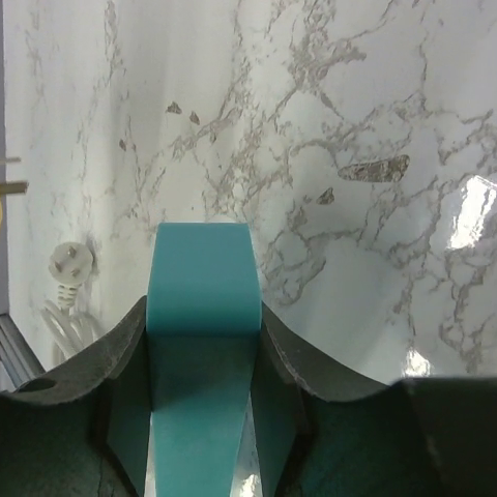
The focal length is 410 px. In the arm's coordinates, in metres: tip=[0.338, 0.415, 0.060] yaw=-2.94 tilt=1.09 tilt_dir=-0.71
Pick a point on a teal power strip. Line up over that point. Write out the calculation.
Teal power strip: at (200, 280)
Going straight down, the gripper lands at: (286, 288)
Offset right in the image: about 0.024 m, after correcting for the viewing angle (in raw pixels, the point is left of the landing spot)
Offset up in the image: about 0.014 m
Image right, in the arm's axes = (cos(yaw), sin(yaw)) = (cos(-2.94), sin(-2.94)) = (-0.980, -0.200)
Image up, in the arm's axes = (-sin(yaw), cos(yaw)) = (0.200, -0.980)
Move = offset right * image right + offset up * image up = 0.024 * (-0.980, -0.200) + 0.014 * (0.200, -0.980) = (-0.021, -0.019) m
Target = tip + move = (0.338, 0.415) + (-0.021, -0.019) = (0.317, 0.396) m
Distance to move = sqrt((-0.021)^2 + (-0.019)^2) = 0.028 m
Lined up already (within 0.02 m)? 0.028 >= 0.02, so no
